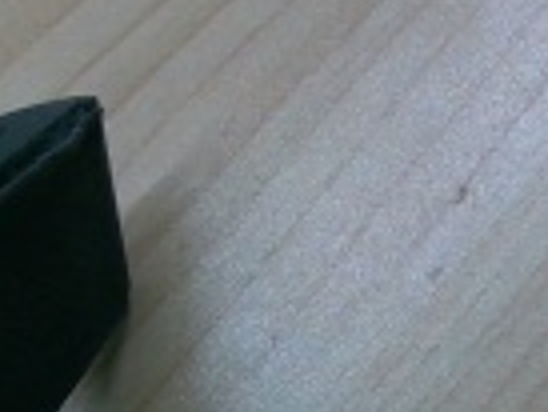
d(pixel 294,18, pixel 270,390) (cm) = 4.6
dist pixel 414,110 to pixel 446,210 (cm) = 1.3
sensor-to-pixel 414,110 distance (cm) = 10.4
true distance pixel 38,74 to pixel 198,94 (cm) = 2.0
pixel 446,210 depth from viewpoint (cm) = 9.9
